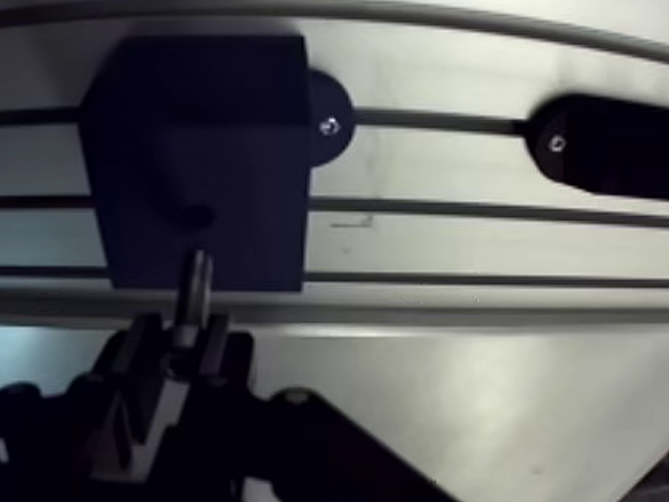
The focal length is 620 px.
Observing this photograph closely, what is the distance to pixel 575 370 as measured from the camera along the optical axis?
1.276 ft

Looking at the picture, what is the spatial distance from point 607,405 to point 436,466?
0.145 metres

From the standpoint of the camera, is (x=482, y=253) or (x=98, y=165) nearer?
(x=98, y=165)

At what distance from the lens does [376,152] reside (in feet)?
0.907

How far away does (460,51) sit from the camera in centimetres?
24.2

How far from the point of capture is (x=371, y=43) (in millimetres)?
239

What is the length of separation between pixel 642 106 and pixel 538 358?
7.15 inches

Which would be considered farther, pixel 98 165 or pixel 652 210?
pixel 652 210

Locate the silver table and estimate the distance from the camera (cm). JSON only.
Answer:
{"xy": [482, 264], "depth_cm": 32.9}

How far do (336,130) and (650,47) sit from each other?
0.506 ft

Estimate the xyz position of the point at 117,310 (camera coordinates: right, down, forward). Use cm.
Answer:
(-12.2, 3.3, 33.0)

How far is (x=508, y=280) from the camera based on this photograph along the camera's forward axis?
343 millimetres

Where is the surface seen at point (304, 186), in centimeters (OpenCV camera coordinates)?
(-1.0, -2.1, 20.0)

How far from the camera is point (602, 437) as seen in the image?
0.461 m

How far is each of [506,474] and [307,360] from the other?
0.243 metres

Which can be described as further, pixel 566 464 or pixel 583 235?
pixel 566 464

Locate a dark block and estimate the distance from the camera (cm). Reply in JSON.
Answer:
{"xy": [195, 135], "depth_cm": 18.4}

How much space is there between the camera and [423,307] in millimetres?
353

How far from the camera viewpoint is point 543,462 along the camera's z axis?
0.482 metres

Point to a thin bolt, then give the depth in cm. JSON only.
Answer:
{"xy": [192, 288], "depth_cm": 18.4}
